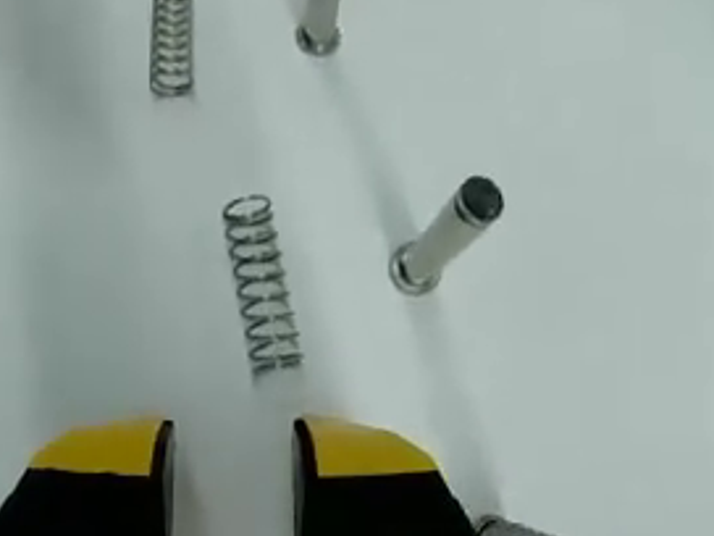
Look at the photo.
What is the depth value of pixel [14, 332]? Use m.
0.148 m
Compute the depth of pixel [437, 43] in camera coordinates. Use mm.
209 mm
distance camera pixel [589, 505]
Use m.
0.166 m
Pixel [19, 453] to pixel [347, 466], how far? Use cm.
11.0 cm
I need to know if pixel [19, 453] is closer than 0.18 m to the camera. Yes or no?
Yes
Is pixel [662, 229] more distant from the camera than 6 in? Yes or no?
Yes
